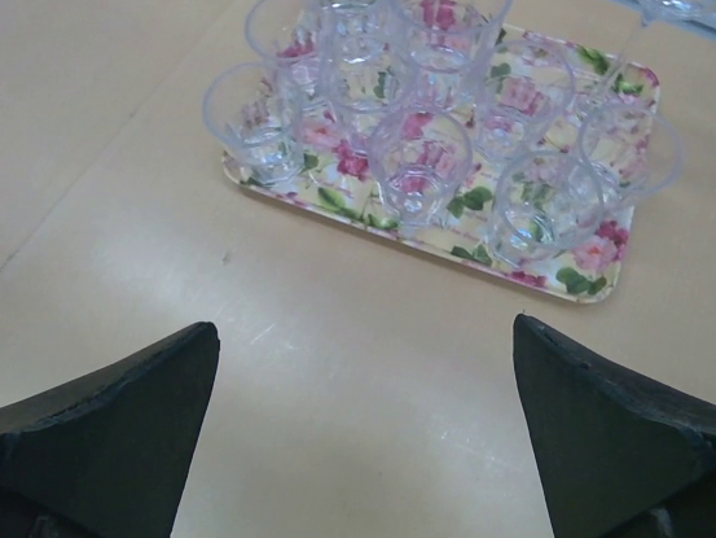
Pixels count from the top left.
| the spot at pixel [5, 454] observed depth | 0.068 metres |
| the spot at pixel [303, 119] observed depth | 0.404 metres |
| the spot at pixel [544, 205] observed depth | 0.369 metres |
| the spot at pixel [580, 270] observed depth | 0.352 metres |
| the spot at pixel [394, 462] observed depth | 0.320 metres |
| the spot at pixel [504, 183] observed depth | 0.376 metres |
